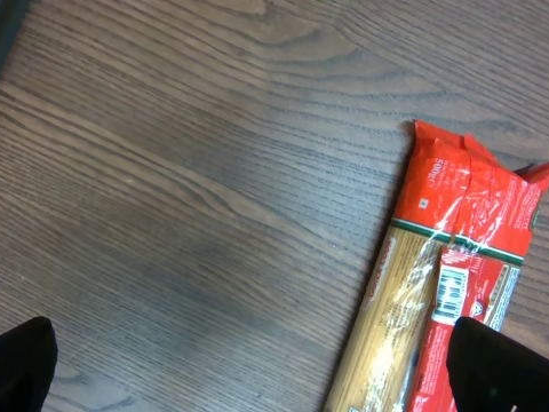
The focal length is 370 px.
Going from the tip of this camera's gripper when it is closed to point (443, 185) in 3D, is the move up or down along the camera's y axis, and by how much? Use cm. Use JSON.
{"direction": "up", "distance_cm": 4.6}

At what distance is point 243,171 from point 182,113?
56mm

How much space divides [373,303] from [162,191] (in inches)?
6.09

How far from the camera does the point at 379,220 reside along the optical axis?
0.847 feet

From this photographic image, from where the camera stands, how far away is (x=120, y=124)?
0.24 metres

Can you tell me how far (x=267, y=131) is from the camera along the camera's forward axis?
250 millimetres

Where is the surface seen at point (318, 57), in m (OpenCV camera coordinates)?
(0.029, -0.099, 0.251)

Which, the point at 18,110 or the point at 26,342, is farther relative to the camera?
the point at 18,110

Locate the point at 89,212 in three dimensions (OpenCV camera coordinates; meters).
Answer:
(-0.126, 0.004, 0.244)

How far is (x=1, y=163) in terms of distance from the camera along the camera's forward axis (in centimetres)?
23.9

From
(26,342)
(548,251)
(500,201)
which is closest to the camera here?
(26,342)

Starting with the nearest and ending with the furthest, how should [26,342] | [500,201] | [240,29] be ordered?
[26,342], [500,201], [240,29]

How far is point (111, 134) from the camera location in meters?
0.24

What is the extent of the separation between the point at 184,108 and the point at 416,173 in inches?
6.10

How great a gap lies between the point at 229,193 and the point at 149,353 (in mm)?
124

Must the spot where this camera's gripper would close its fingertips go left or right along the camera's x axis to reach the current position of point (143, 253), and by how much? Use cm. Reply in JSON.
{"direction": "left", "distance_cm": 8.2}

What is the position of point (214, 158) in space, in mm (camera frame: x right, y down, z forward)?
(-41, -32, 249)

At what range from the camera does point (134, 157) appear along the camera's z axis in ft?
0.80

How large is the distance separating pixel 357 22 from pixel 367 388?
0.776 feet

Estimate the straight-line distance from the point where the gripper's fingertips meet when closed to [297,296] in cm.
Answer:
16.6

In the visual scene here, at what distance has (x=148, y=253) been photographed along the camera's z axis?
0.25 m

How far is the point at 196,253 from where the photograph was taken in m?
0.25

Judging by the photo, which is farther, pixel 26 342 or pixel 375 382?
pixel 375 382

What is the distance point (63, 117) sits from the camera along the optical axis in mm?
241

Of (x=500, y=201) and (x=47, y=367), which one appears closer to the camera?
(x=47, y=367)

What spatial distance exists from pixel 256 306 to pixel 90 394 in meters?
0.13

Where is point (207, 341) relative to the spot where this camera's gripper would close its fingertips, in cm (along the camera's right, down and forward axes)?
(-3.9, 6.0, 15.9)
